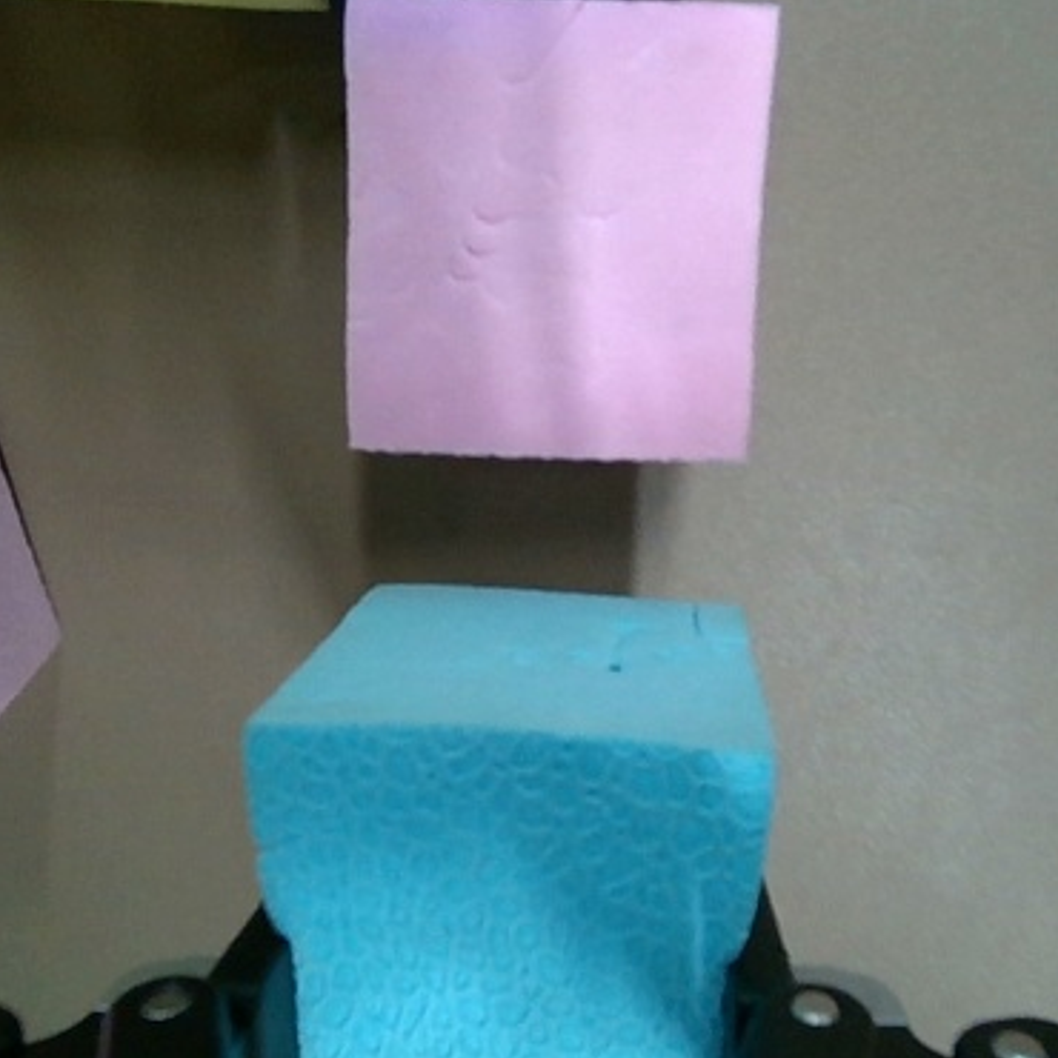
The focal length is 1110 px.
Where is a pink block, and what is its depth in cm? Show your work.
Location: (559, 150)
Endpoints: (352, 221), (758, 233)
Size in the image = sqrt((758 - 352)**2 + (233 - 221)**2) = 406 px
Real size ~ 5.6 cm
Distance from the camera = focal length * real size / size in the image = 1110 * 5.6 / 406 = 15.3 cm
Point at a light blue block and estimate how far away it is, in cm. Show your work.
Location: (513, 784)
Endpoints: (260, 873), (753, 908)
Size in the image = sqrt((753 - 260)**2 + (908 - 873)**2) = 494 px
Real size ~ 5.5 cm
Distance from the camera = focal length * real size / size in the image = 1110 * 5.5 / 494 = 12.4 cm
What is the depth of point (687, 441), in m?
0.16
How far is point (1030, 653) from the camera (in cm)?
23.0
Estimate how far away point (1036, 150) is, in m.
0.20
